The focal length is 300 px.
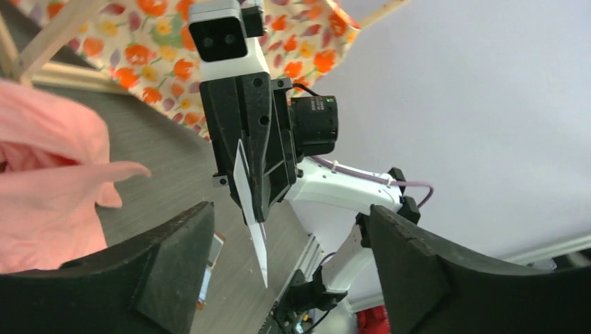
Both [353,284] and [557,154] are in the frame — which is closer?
[557,154]

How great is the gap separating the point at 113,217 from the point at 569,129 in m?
1.040

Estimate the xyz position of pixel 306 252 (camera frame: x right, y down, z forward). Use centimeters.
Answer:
(3.7, 26.5, 94.8)

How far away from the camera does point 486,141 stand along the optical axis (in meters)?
0.818

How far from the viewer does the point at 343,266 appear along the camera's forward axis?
0.617 metres

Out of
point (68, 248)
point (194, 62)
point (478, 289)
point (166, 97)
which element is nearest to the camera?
point (478, 289)

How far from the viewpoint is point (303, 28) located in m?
0.490

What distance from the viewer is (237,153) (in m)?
0.216

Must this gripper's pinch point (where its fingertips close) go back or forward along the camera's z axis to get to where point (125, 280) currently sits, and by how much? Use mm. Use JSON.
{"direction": "back", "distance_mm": 81}

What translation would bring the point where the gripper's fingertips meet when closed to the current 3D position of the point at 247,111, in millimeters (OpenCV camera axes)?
(-35, -63, 86)

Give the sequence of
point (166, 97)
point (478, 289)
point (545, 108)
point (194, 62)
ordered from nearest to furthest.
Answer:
point (478, 289) < point (194, 62) < point (166, 97) < point (545, 108)

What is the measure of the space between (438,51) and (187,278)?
0.876m

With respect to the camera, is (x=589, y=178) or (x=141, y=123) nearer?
(x=141, y=123)

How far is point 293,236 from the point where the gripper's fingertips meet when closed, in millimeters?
791

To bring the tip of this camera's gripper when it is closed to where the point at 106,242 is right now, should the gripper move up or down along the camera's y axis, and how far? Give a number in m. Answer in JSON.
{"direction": "down", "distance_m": 0.086}

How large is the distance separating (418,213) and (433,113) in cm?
49.7

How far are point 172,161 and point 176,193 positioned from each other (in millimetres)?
70

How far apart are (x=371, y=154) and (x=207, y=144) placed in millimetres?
477

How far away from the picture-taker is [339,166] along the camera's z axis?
0.428m

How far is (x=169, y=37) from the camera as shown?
18.98 inches

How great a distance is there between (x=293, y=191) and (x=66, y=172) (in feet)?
0.850

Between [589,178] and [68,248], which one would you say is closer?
[68,248]

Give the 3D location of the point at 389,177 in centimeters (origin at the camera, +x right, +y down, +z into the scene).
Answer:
(14.6, 1.3, 46.5)

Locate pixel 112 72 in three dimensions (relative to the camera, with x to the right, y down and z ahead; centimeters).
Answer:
(-30.2, -16.1, 49.4)

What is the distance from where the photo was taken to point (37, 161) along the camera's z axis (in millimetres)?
331

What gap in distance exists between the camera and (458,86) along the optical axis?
2.629ft

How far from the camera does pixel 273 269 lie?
0.749 metres
